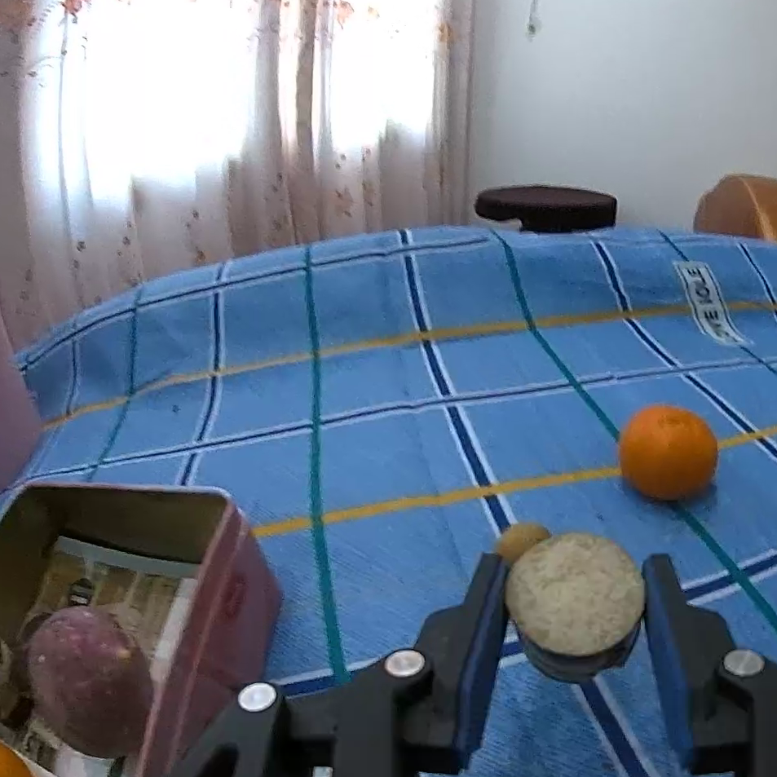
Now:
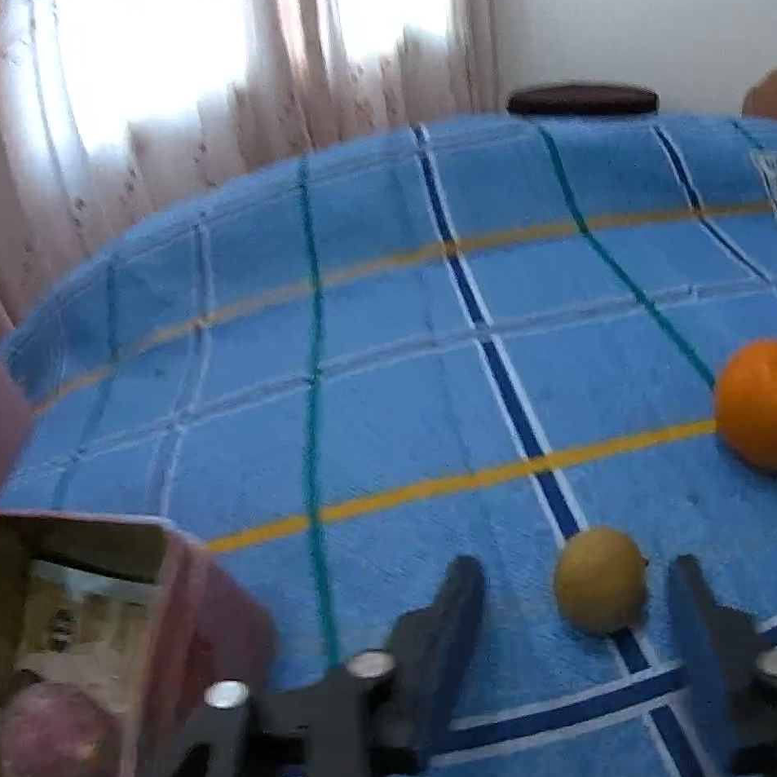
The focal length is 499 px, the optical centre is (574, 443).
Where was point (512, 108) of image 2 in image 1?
[479, 209]
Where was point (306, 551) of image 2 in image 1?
[310, 542]
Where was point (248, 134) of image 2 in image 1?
[236, 208]
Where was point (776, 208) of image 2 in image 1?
[694, 309]
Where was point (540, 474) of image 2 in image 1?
[488, 497]
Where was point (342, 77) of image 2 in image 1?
[327, 163]
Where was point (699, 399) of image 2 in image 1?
[610, 452]
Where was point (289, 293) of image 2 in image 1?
[291, 357]
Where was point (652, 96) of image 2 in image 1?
[610, 200]
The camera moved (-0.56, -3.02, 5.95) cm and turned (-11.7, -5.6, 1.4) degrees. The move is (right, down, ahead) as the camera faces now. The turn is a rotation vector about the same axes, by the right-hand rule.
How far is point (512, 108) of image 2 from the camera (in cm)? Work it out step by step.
In image 1: (479, 209)
Lens distortion: too large to triangulate
Estimated depth ≈ 162.0 cm
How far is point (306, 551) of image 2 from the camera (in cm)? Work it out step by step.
In image 1: (310, 542)
Lens distortion: too large to triangulate
Estimated depth ≈ 14.2 cm
